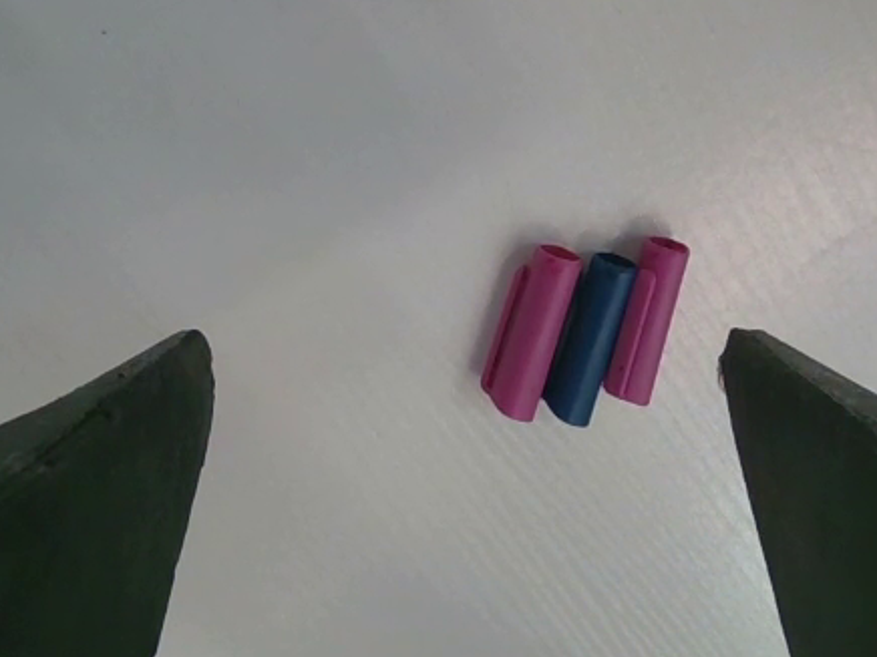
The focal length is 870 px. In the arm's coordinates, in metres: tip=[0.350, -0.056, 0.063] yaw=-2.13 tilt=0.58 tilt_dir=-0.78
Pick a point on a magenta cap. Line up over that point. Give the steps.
Magenta cap: at (542, 284)
Where the gripper would land: (440, 252)
Gap right in the picture ≈ 0.022 m
Gap up in the picture ≈ -0.006 m
Picture right, in the arm's axes = (cos(yaw), sin(yaw)) = (cos(-2.13), sin(-2.13)) = (-0.531, -0.848)
Picture up, in the arm's axes = (-sin(yaw), cos(yaw)) = (0.848, -0.531)
Move = gap right × picture right + gap up × picture up = 0.022 × (-0.531, -0.848) + (-0.006) × (0.848, -0.531) = (-0.017, -0.015) m
New position = tip + move = (0.350, -0.056) + (-0.017, -0.015) = (0.333, -0.071) m
Length of the move = √((-0.017)² + (-0.015)²) = 0.023 m
Already lined up (within 0.02 m)? 0.023 ≥ 0.02, so no
